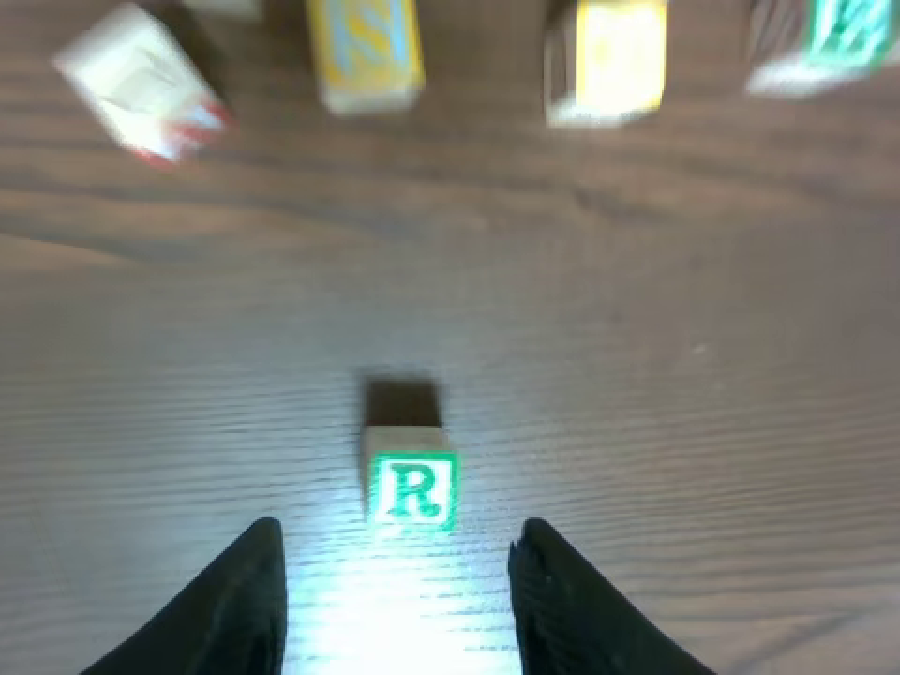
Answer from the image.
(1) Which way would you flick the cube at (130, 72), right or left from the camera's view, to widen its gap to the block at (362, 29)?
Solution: left
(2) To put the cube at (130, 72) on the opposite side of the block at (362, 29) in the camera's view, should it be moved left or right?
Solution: right
